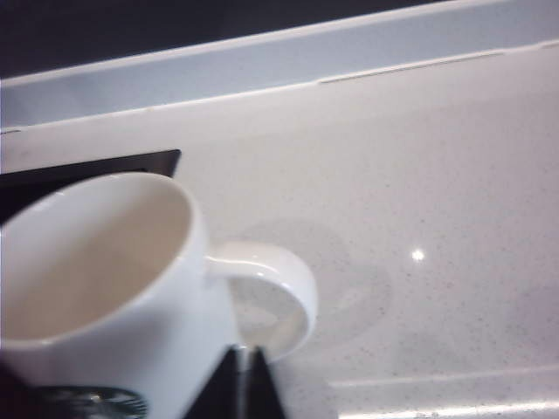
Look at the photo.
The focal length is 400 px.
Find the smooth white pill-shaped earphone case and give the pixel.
no smooth white pill-shaped earphone case visible
Find the mug. Give the pixel, then the depth in cm.
x=106, y=279, 19.1cm
Give the depth of the counter at x=419, y=175 relative to the camera.
28.7cm
